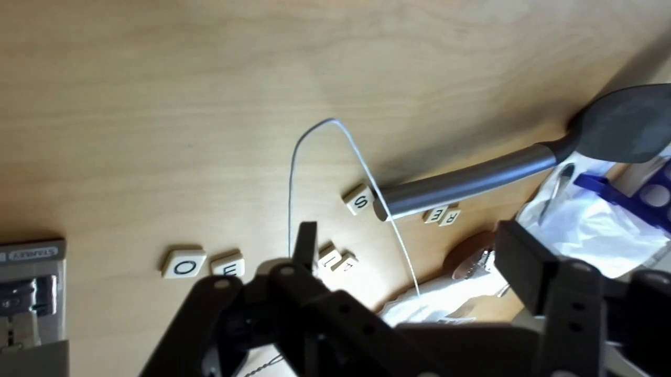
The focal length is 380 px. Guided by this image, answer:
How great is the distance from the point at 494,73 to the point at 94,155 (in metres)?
0.219

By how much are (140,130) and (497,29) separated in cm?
18.9

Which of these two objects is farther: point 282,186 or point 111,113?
point 282,186

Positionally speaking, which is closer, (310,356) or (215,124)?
(310,356)

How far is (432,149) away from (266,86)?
0.442ft

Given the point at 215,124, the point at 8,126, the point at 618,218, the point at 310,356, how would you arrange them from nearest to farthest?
the point at 310,356 → the point at 8,126 → the point at 215,124 → the point at 618,218

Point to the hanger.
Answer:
[363, 161]

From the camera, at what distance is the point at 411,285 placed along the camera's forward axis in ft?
1.355

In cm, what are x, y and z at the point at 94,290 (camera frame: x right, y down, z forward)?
(-12.3, 5.0, 19.4)

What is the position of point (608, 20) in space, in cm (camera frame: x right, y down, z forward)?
(18.5, -11.7, 26.3)

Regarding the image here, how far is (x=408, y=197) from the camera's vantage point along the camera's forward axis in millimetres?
258

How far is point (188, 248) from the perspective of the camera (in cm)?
20.8

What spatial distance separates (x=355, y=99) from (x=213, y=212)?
94 millimetres

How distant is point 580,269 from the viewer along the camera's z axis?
0.385ft

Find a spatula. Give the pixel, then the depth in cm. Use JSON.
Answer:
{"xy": [463, 176], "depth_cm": 27.2}

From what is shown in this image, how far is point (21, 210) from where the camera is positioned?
0.490ft

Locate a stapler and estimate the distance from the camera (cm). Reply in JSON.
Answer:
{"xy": [33, 288], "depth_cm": 16.2}

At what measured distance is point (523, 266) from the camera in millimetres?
140

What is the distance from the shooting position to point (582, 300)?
3.77 inches

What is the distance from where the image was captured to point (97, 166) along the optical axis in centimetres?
15.2
